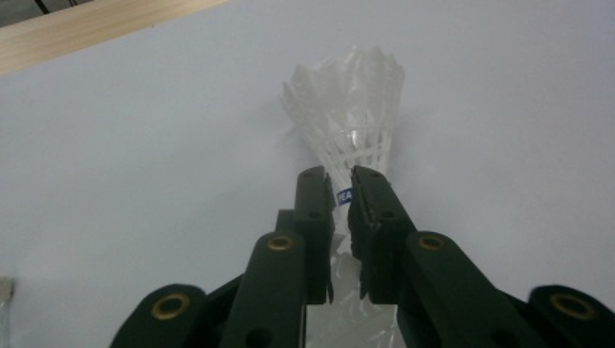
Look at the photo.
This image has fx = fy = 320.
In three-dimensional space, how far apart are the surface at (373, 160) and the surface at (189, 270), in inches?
3.9in.
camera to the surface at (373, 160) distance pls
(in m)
0.140m.
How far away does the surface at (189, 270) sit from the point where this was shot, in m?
0.147m.
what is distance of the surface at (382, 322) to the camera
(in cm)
10.8cm.
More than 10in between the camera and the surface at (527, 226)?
No.
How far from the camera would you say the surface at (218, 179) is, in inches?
6.7in.
